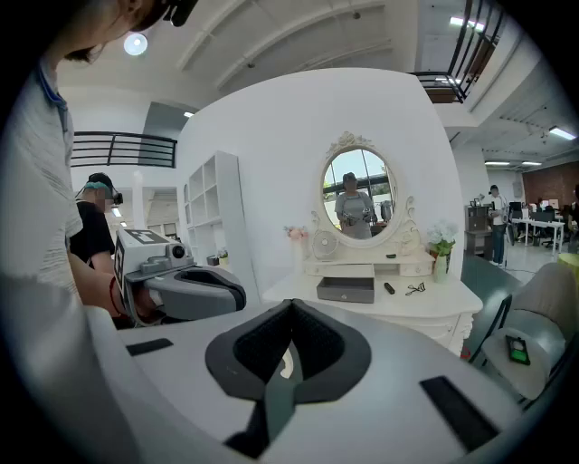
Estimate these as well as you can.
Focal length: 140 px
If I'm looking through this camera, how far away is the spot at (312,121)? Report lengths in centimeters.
81.9
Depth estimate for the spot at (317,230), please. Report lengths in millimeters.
932
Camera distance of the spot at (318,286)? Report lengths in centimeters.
57.3
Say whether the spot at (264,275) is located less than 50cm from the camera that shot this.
Nope
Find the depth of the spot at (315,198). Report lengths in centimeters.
89.9
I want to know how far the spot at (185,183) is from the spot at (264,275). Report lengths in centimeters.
164.8
